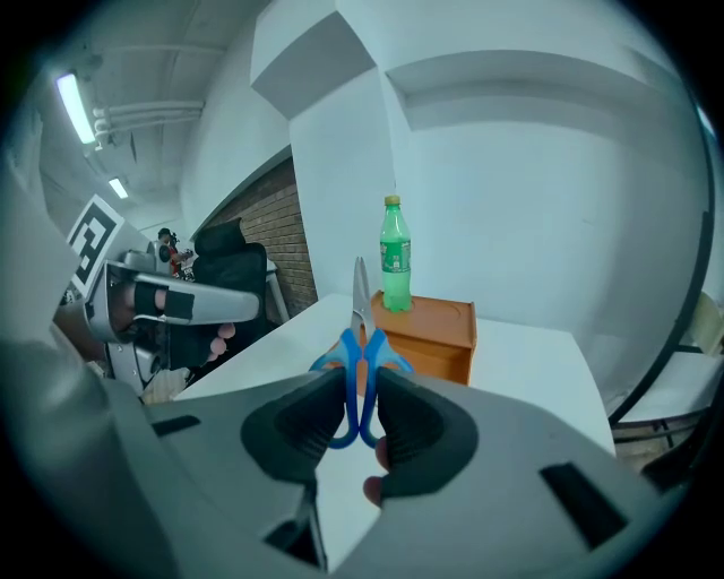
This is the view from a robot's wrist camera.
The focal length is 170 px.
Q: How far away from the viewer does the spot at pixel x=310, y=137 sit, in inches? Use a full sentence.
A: From the lens, the spot at pixel x=310, y=137 is about 18.3 inches away.
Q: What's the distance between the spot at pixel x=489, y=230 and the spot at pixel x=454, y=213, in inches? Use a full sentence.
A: The 3D distance between the spot at pixel x=489, y=230 and the spot at pixel x=454, y=213 comes to 5.0 inches.
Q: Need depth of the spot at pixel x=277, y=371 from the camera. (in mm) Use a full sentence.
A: The spot at pixel x=277, y=371 sits 328 millimetres from the camera.
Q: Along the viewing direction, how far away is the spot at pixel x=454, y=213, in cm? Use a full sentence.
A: From where the picture was taken, the spot at pixel x=454, y=213 is about 49.8 centimetres away.
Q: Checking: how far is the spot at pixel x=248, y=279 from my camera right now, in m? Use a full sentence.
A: The range from the camera to the spot at pixel x=248, y=279 is 0.740 metres.
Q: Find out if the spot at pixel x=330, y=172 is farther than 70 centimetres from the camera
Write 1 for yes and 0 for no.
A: 0
